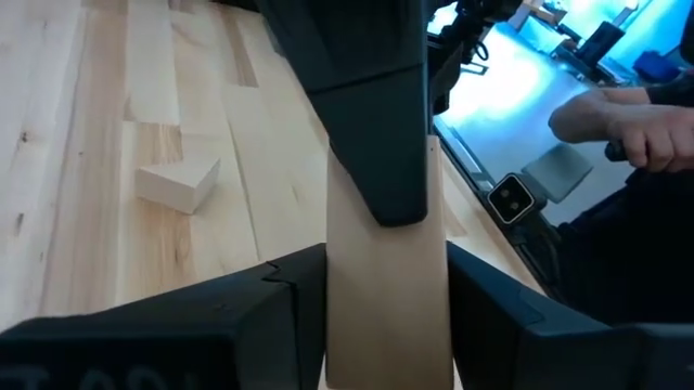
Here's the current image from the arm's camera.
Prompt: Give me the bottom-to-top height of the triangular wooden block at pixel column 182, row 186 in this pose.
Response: I'd say 3.0 centimeters.

